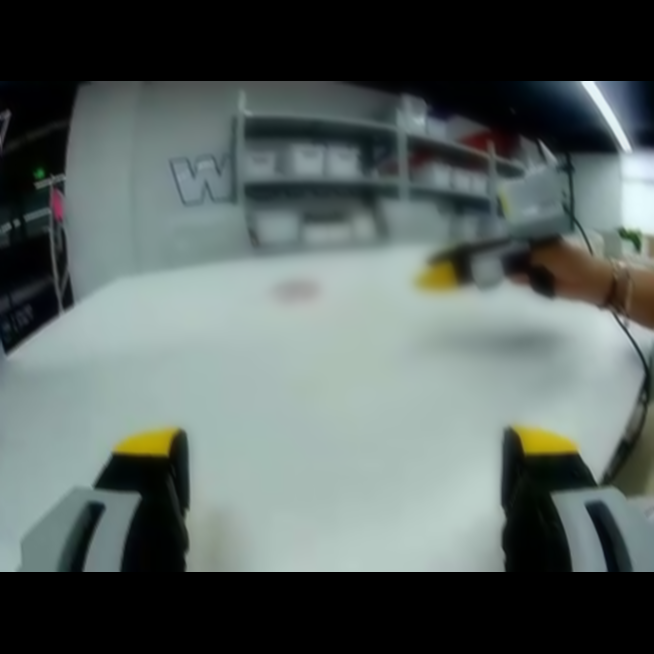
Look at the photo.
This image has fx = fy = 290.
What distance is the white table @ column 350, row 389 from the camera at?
The white table @ column 350, row 389 is at a depth of 9.6in.
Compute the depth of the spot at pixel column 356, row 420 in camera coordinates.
The range from the camera to the spot at pixel column 356, row 420 is 8.0in.
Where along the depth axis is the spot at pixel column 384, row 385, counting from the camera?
The spot at pixel column 384, row 385 is at a depth of 9.7in.
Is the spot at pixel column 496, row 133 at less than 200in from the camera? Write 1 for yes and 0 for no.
1
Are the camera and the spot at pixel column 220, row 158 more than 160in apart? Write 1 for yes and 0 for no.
0
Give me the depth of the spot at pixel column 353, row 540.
The distance between the camera and the spot at pixel column 353, row 540 comes out to 4.4in.
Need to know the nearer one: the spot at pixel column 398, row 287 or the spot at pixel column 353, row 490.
Between the spot at pixel column 353, row 490 and the spot at pixel column 398, row 287, the nearer to the camera turns out to be the spot at pixel column 353, row 490.
